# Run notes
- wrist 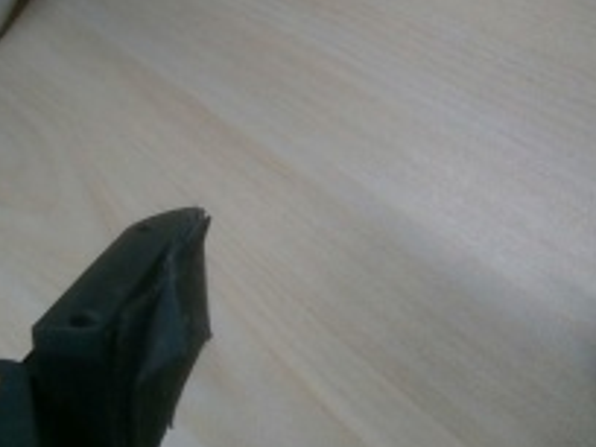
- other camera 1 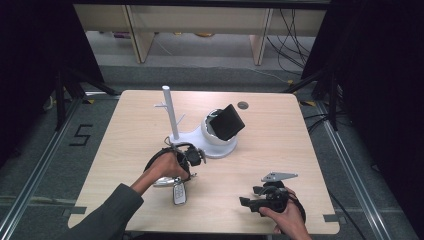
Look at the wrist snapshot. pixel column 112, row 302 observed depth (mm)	72
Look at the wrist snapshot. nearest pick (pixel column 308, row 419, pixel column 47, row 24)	pixel column 308, row 419
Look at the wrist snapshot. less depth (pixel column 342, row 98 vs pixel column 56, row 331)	pixel column 56, row 331
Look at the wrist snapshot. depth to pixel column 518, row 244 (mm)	132
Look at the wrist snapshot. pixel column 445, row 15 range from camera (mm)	160
